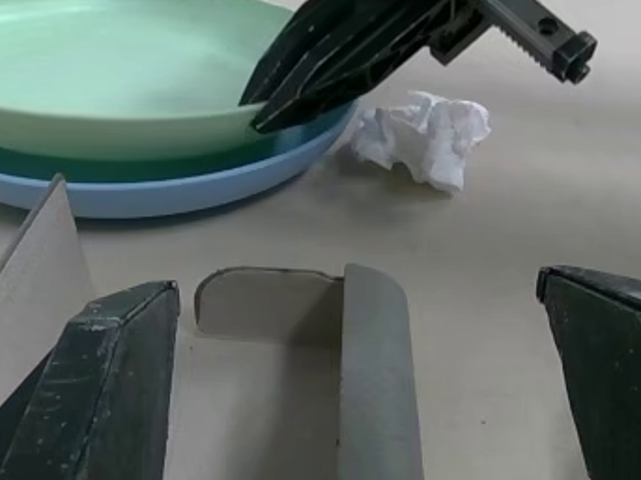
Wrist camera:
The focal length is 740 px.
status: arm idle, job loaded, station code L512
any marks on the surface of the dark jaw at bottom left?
Yes, it has small pale scuffs and specks on it.
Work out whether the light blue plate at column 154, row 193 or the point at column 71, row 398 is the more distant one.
the light blue plate at column 154, row 193
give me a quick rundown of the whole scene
A pale tabletop holds a stack of green and blue plates at the upper left, with a crumpled white piece beside it. A black gripper is at the edge of the plates, and two more dark jaws frame the bottom of the view. Between those jaws is an open grey box or tray with upright flaps.
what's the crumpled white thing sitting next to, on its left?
the stacked plates
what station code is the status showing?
L512
